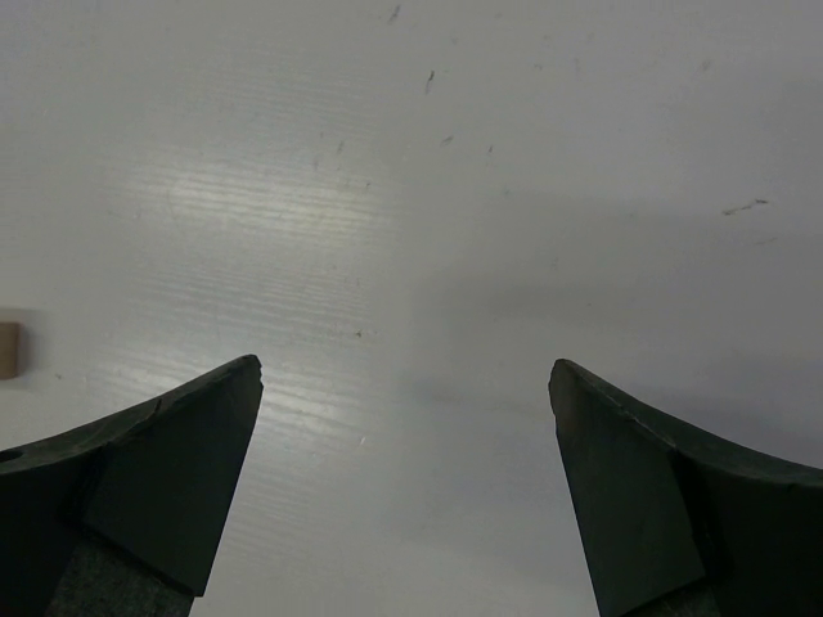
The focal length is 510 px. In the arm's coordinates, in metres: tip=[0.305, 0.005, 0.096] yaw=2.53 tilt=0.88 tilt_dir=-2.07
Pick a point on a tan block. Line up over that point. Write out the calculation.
Tan block: pixel (8, 350)
Spot straight below the gripper: (438, 345)
Offset right in the picture ≈ -0.222 m
Offset up in the picture ≈ -0.004 m
Picture right, in the arm's axes = (cos(yaw), sin(yaw)) = (cos(2.53), sin(2.53)) = (-0.819, 0.574)
Picture up, in the arm's axes = (-sin(yaw), cos(yaw)) = (-0.574, -0.819)
Move = offset right × picture right + offset up × picture up = -0.222 × (-0.819, 0.574) + (-0.004) × (-0.574, -0.819) = (0.184, -0.124) m
Goal = tip + move = (0.305, 0.005) + (0.184, -0.124) = (0.489, -0.119) m
Length of the move = √(0.184² + (-0.124)²) = 0.222 m
Lined up before moving (within 0.02 m)? 0.222 ≥ 0.02, so no
